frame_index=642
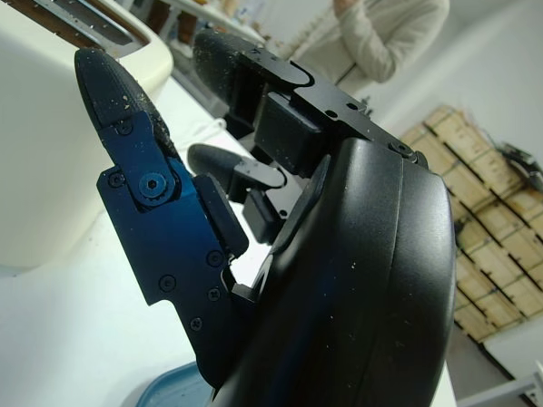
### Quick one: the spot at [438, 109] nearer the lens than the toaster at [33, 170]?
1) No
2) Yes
1

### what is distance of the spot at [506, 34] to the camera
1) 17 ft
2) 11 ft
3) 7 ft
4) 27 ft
3

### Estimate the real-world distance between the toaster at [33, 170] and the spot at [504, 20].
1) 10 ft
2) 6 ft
1

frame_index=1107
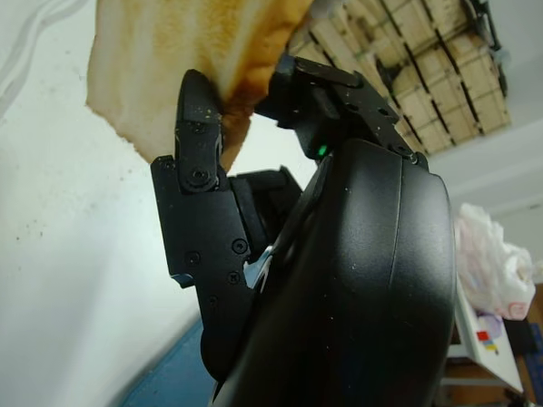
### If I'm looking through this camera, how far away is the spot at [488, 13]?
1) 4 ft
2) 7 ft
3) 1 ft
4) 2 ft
2

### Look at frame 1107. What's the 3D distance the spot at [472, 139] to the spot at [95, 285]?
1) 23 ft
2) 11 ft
2

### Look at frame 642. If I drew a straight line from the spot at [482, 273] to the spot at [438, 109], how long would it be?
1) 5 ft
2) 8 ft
1

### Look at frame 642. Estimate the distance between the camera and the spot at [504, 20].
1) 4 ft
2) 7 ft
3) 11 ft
2

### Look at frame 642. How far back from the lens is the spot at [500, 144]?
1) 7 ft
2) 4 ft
1

